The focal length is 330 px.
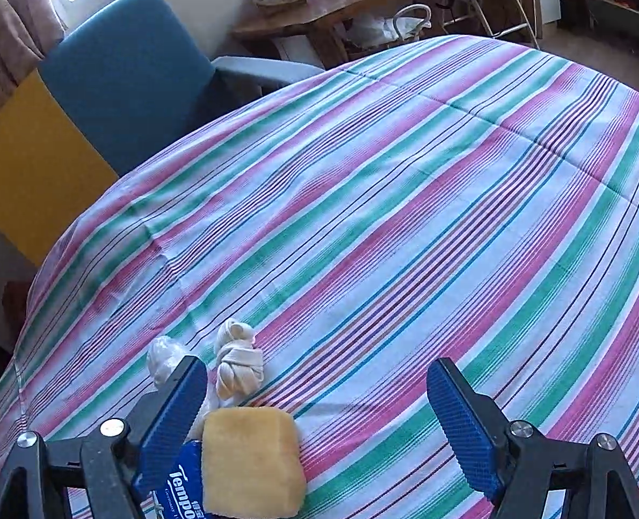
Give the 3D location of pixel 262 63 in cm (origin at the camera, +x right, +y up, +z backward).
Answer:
(-12.2, 42.8, -62.0)

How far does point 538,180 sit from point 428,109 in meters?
0.148

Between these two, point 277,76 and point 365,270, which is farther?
point 277,76

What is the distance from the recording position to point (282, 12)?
0.812 metres

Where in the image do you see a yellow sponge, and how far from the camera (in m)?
(251, 463), 0.148 m

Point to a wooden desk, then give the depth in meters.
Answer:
[334, 1], 0.687 meters

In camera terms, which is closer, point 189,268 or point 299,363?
point 299,363

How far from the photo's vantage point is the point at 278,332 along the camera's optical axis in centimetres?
23.2

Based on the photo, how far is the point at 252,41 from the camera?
0.961m

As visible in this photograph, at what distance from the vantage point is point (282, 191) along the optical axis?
31.7cm

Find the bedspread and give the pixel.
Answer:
(425, 216)

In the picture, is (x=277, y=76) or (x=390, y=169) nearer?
(x=390, y=169)

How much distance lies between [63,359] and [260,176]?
13.25 inches

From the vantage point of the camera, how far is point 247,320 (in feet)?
0.815

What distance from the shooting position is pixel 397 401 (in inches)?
6.87

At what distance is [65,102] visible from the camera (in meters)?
0.586

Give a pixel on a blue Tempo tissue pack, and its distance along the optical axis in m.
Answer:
[189,511], 0.146 m

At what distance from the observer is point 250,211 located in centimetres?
31.7

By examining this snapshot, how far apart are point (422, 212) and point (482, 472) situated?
20.3cm

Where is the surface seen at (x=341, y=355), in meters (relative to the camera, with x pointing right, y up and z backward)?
(0.014, -0.061, -0.205)

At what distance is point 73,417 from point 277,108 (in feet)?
1.487

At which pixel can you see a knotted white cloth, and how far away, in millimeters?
(238, 369), 201 millimeters
